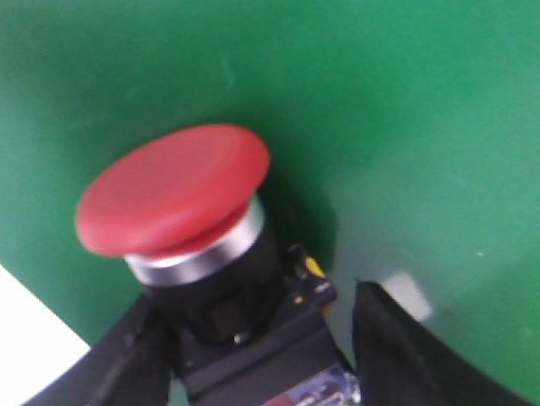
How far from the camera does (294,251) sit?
0.378 ft

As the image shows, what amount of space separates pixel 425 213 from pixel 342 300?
0.106 feet

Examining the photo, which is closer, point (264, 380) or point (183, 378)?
point (183, 378)

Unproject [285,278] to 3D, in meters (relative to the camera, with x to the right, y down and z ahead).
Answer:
(0.003, 0.016, 0.110)

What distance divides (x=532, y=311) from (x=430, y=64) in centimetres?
8.5

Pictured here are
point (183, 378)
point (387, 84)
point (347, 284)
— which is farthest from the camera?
point (347, 284)

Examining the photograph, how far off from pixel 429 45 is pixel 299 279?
0.060 metres

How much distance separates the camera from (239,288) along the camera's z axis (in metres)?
0.099

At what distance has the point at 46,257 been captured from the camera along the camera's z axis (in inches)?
4.74

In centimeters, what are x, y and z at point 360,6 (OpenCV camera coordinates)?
(1.9, -4.2, 11.2)

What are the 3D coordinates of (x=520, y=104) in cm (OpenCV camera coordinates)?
(6.1, -2.4, 13.0)

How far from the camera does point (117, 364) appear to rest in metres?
0.083

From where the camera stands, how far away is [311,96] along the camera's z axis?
0.118 m

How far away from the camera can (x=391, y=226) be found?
0.137 m

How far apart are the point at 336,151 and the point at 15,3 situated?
0.244 feet

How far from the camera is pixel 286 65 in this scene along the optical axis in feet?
0.373

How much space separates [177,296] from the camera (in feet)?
0.318

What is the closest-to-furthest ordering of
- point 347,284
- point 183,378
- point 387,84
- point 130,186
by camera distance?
1. point 183,378
2. point 130,186
3. point 387,84
4. point 347,284

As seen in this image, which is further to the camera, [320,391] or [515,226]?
[515,226]

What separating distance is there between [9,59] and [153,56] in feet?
0.091

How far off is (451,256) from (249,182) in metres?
0.075

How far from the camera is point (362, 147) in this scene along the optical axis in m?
0.126

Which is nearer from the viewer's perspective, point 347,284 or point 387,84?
point 387,84
